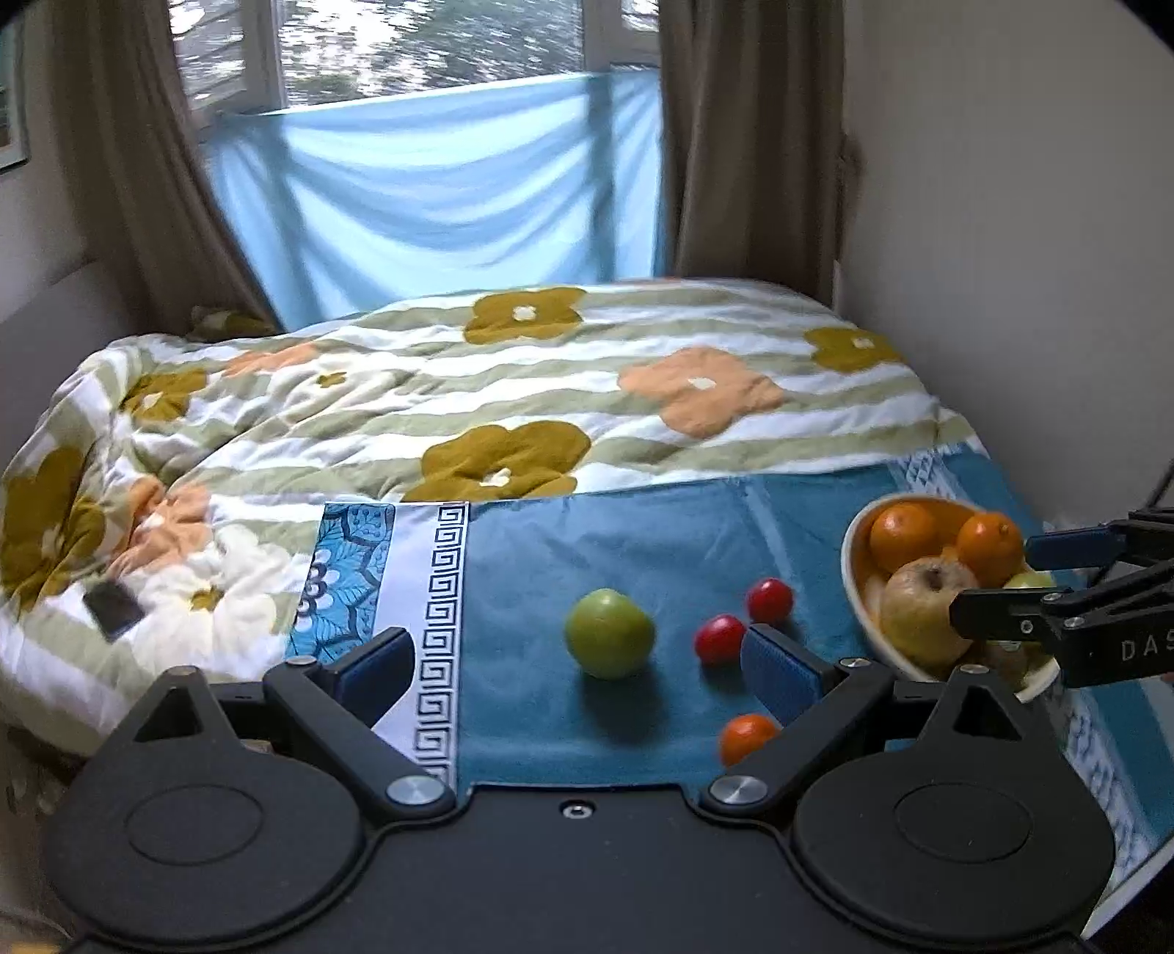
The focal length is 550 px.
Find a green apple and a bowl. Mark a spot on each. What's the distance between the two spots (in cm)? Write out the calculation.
Green apple: pixel (610, 633), depth ≈ 30.6 cm
Bowl: pixel (855, 580), depth ≈ 35.1 cm
Gap across the image ≈ 18.0 cm
Depth gap = 35.1 − 30.6 = 4.5 cm
Total distance = √(gap across the image² + depth gap²) = √(18.0² + 4.5²) = 18.6 cm
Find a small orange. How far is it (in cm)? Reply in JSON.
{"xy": [747, 736], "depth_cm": 26.3}
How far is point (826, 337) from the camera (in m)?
1.074
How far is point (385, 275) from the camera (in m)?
1.462
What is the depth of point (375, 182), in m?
1.274
